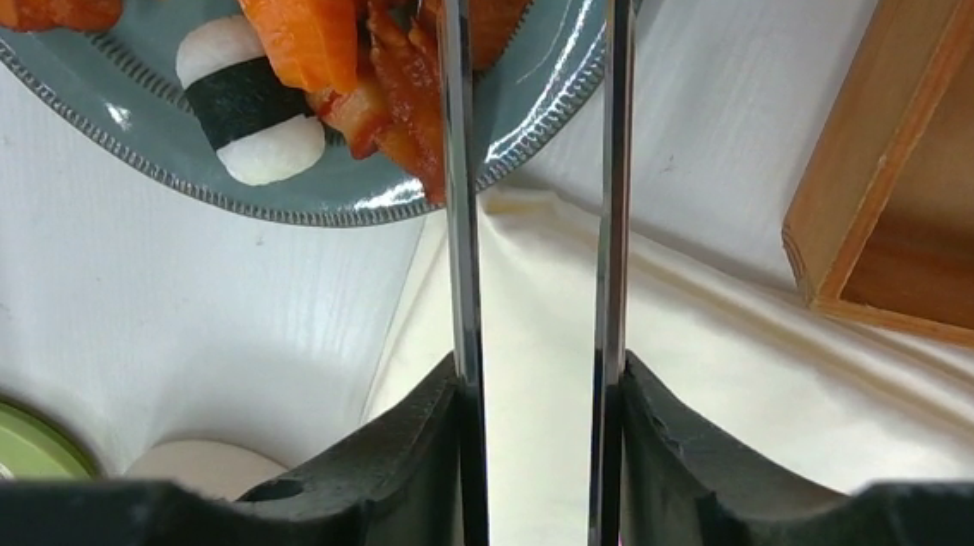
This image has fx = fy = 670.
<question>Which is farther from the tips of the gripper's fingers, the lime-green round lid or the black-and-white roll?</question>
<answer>the lime-green round lid</answer>
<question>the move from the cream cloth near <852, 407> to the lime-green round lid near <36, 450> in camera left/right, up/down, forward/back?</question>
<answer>left 368 mm, then down 40 mm, then forward 93 mm</answer>
